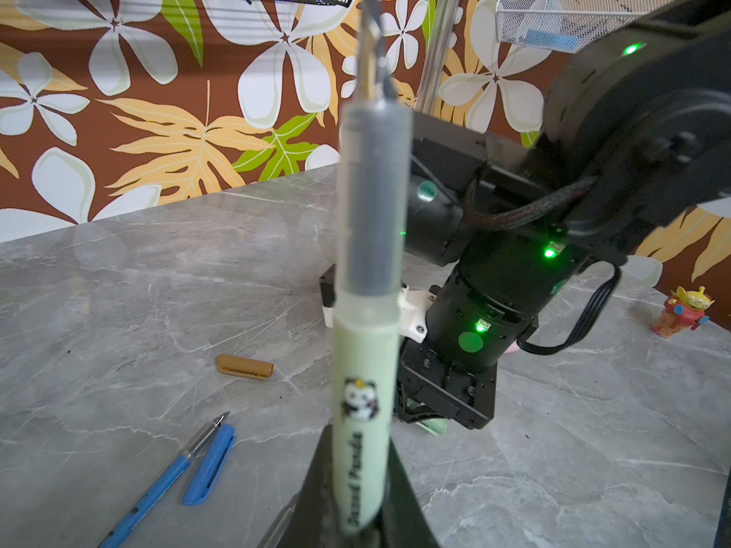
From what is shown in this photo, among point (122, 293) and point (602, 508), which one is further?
point (122, 293)

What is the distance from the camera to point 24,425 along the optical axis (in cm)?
25.5

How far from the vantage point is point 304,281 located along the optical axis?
42.1 centimetres

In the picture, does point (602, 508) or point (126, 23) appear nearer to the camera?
point (602, 508)

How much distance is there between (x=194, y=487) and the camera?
0.772 feet

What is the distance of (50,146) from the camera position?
1.238 ft

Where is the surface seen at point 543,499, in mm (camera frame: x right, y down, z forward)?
(156, 185, 278)

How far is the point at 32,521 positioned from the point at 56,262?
0.29 m

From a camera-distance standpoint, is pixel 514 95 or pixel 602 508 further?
pixel 514 95

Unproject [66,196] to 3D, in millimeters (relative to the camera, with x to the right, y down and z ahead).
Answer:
(-421, -102, 415)

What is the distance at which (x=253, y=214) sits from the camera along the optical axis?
51.3cm

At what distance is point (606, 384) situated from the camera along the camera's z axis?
0.37 metres

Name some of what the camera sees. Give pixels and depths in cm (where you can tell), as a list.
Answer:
- pale green pen (362, 379)
- blue pen (154, 490): 23.2 cm

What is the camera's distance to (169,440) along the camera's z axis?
0.866 feet

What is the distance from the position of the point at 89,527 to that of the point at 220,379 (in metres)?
0.13

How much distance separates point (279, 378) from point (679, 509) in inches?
15.17

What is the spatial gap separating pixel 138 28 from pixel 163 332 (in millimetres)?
358

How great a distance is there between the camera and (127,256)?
40.6cm
